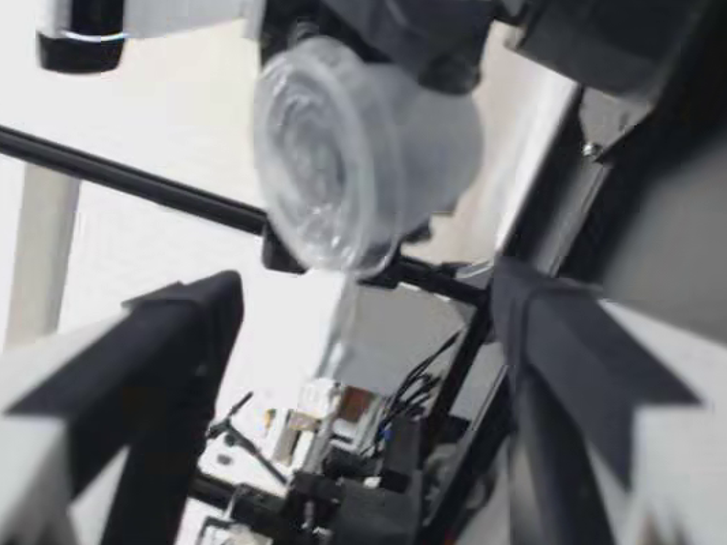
### Compute the depth of the spot at pixel column 583, row 172 in camera coordinates. Use centimeters. Leave out the unit.
68.3

### Compute the depth of the spot at pixel column 591, row 259 in camera coordinates. Use centimeters. Leave out the unit.
58.9

### Compute the depth of the spot at pixel column 30, row 258 in camera coordinates. Use centimeters. Leave out the unit.
270.7

### Compute the depth of the spot at pixel column 437, row 282 in camera coordinates. Use centimeters. Leave out the unit.
83.9

### Compute the depth of the spot at pixel column 415, row 255 in camera coordinates. Use centimeters. Leave out the unit.
87.7

